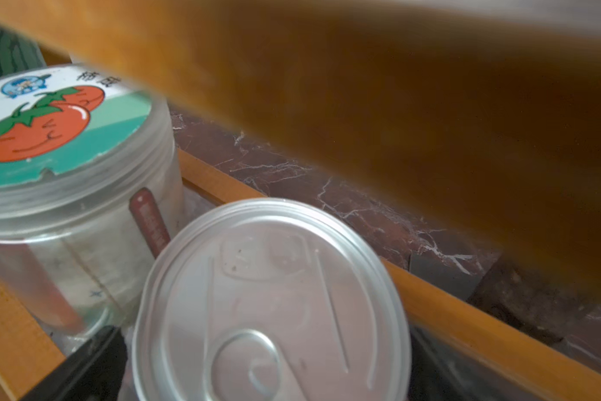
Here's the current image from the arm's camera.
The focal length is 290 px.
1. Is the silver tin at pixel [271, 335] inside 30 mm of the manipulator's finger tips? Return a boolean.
True
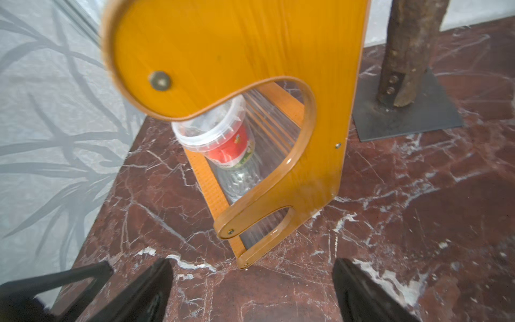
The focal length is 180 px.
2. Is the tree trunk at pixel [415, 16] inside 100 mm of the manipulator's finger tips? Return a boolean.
False
